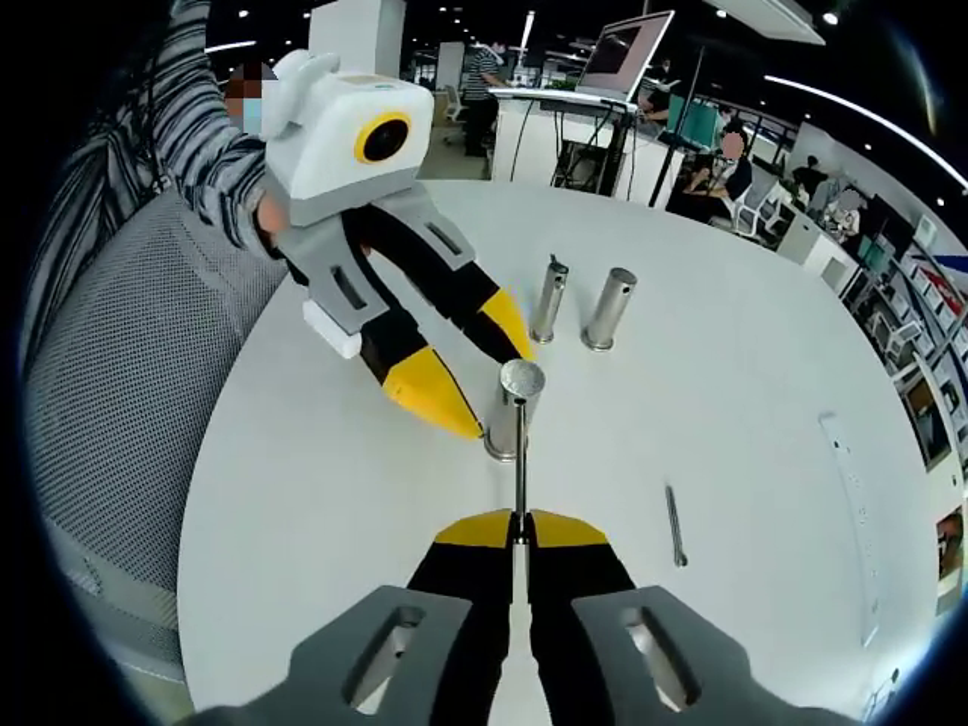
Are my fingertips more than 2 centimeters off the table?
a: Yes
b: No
a: Yes

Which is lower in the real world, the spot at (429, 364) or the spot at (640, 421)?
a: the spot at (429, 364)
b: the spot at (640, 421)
b: the spot at (640, 421)

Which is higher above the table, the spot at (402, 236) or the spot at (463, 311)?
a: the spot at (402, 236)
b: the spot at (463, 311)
a: the spot at (402, 236)

